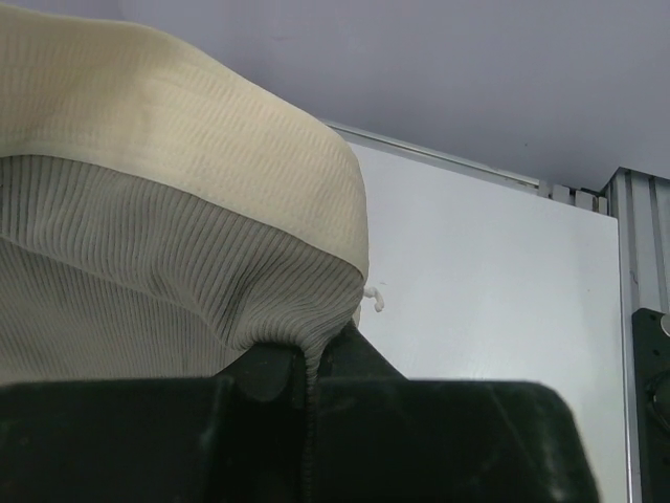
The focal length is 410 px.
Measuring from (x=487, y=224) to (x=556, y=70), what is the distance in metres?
0.19

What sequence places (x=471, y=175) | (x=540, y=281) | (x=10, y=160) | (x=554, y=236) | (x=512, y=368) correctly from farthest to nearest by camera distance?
(x=471, y=175) → (x=554, y=236) → (x=540, y=281) → (x=512, y=368) → (x=10, y=160)

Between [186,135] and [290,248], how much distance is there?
0.115 feet

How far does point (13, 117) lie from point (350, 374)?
91 mm

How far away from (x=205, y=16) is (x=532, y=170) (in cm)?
50.0

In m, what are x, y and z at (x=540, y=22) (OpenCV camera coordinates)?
(0.215, -0.249, 0.431)

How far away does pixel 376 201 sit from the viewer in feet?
1.61

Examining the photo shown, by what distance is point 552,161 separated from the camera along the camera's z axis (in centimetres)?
55.0

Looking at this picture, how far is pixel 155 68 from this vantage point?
3.72 inches

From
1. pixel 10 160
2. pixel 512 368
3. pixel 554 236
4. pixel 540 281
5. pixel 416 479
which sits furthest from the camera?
pixel 554 236

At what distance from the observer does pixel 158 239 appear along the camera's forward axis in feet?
0.33

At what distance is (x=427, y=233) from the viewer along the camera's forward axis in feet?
1.53

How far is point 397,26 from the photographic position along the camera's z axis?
484 millimetres

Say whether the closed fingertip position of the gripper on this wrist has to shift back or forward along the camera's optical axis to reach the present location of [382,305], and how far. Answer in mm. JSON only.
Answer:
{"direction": "forward", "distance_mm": 256}

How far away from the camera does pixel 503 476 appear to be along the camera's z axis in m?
0.03

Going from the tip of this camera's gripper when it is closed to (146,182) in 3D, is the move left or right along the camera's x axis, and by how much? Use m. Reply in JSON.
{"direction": "left", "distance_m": 0.037}

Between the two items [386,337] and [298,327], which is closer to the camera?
[298,327]

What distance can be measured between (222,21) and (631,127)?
0.54 metres

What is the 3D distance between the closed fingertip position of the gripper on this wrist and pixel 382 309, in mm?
267

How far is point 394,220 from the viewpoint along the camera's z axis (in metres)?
0.48

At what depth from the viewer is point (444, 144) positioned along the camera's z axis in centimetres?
58.1

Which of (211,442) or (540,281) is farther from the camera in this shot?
(540,281)

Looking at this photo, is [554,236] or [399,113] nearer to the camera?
[554,236]

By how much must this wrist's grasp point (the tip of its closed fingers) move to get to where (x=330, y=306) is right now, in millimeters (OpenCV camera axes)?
(4, -5, -52)

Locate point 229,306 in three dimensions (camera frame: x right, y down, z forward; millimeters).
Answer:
(-27, 12, 103)

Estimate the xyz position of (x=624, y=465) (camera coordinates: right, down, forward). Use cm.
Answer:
(24.0, 17.4, 34.0)

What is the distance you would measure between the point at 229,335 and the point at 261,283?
0.02 m
